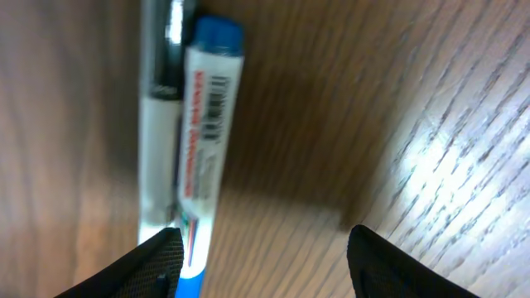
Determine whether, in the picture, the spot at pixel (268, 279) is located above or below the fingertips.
Below.
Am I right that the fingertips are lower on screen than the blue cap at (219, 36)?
Yes.
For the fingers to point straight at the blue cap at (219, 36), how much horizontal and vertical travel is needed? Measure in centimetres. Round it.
1cm to the left, 7cm up.
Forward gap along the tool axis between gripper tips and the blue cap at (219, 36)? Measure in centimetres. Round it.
Around 1cm.
